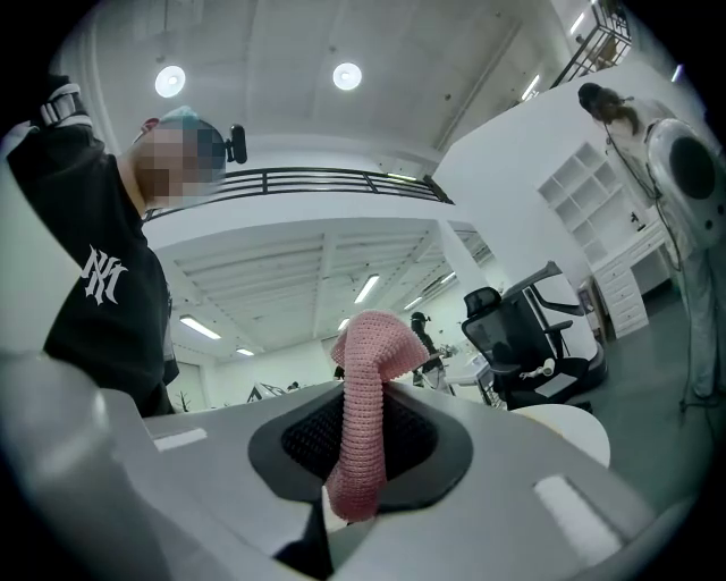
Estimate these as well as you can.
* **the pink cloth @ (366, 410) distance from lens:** 8.1 centimetres
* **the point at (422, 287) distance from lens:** 585.0 centimetres
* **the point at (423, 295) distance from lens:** 623.8 centimetres
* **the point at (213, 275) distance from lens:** 183.6 centimetres
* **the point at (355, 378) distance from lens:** 8.5 centimetres
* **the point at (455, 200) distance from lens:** 288.5 centimetres
